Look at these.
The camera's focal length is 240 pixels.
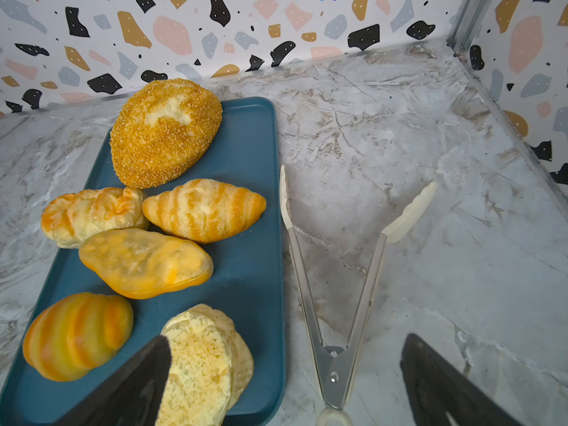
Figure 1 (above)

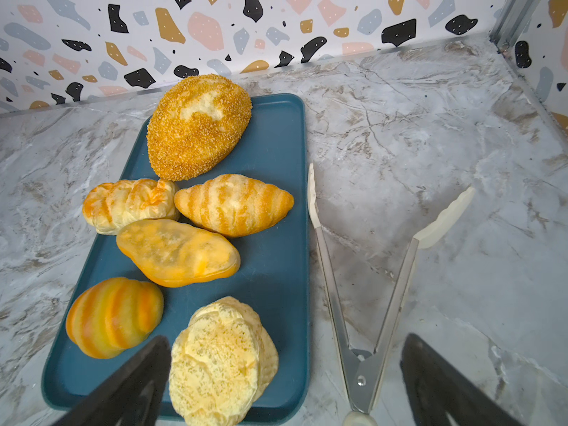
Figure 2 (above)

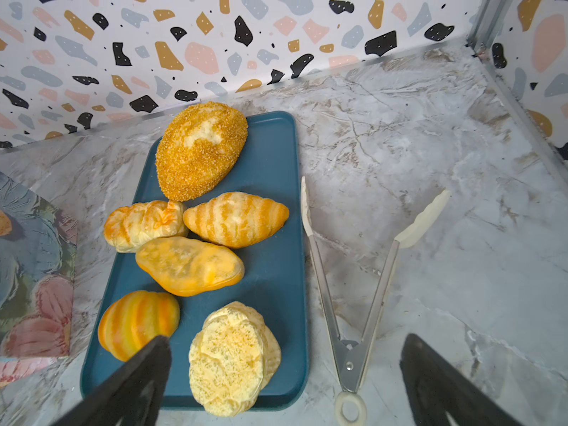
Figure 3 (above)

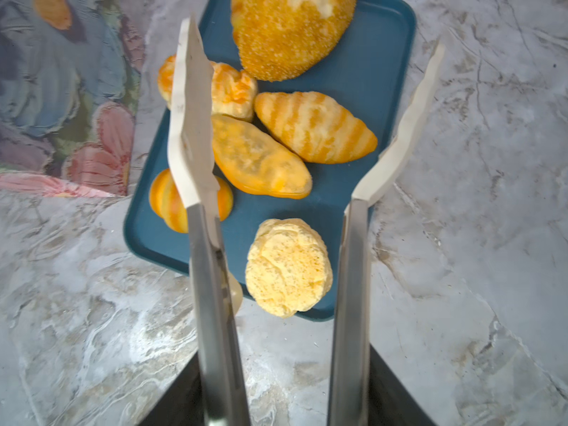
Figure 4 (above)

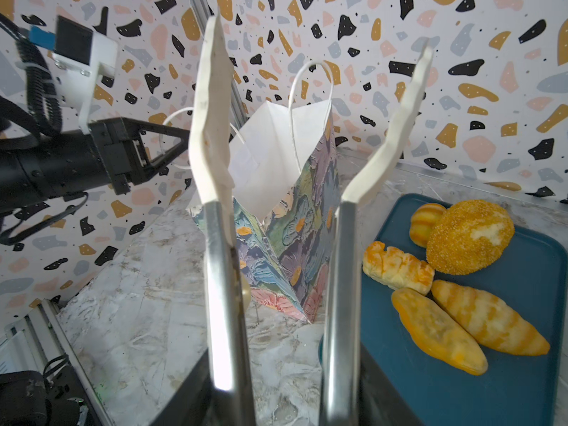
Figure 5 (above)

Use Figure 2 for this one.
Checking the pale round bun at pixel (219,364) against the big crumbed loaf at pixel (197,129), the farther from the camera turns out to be the big crumbed loaf.
